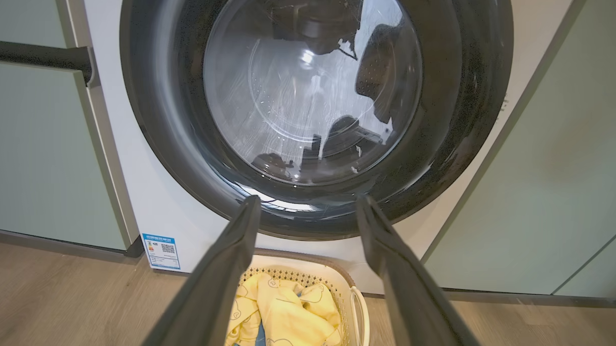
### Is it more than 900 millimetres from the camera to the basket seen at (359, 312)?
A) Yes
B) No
B)

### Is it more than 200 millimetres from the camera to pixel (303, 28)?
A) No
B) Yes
B)

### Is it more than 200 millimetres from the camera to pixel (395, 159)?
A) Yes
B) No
A)

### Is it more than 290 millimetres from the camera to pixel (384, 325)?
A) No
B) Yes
B)

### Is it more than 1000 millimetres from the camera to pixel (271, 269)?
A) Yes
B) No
B)

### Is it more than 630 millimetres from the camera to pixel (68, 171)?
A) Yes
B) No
B)

